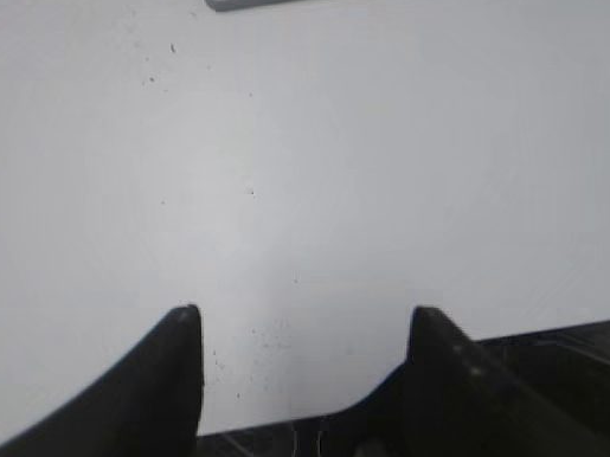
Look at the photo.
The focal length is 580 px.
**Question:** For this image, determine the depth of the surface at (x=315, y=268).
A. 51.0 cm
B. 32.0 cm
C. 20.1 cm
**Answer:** B

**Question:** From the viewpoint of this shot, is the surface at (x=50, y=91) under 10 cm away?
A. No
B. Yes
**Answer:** A

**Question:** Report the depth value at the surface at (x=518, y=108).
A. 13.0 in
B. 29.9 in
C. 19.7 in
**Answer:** A

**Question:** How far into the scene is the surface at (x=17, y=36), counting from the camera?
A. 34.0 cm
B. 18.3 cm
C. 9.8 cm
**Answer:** A

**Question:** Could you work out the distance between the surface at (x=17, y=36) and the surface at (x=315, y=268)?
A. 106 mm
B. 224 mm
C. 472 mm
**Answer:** B

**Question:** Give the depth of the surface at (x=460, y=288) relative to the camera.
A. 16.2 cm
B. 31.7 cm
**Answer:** B

